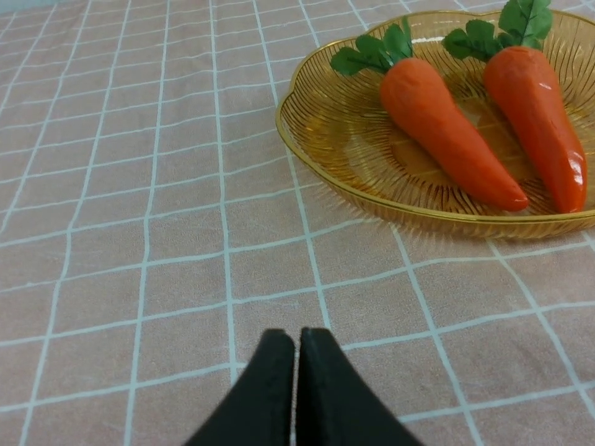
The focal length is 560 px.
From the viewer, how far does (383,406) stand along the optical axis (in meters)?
0.085

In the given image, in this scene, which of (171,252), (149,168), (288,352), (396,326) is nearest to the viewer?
(288,352)

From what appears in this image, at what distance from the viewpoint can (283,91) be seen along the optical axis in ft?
1.456

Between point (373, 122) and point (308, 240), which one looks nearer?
point (308, 240)

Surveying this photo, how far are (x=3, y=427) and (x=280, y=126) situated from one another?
21.2cm

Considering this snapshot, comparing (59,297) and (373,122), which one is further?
(373,122)

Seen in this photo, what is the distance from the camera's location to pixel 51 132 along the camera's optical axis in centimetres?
43.2

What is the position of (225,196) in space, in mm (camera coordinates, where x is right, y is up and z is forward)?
(-45, 17, 349)

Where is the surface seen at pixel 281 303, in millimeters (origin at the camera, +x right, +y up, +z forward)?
(-8, -40, 281)

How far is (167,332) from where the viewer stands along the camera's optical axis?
27.4cm

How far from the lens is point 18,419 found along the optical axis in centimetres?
24.6

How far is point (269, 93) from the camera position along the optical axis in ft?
1.451

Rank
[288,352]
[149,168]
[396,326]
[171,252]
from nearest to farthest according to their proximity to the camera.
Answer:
[288,352]
[396,326]
[171,252]
[149,168]

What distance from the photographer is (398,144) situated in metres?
0.375

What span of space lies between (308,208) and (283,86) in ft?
0.513

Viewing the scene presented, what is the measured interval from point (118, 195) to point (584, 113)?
308 millimetres

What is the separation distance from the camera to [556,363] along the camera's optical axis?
24.2 centimetres

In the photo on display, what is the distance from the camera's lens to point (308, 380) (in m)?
0.095

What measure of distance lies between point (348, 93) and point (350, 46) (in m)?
0.034

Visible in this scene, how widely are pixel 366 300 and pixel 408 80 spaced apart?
15.5 centimetres

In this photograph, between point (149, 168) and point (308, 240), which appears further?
point (149, 168)

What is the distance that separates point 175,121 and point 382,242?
205 millimetres

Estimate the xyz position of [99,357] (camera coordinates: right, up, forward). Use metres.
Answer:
(-0.095, -0.065, 0.267)
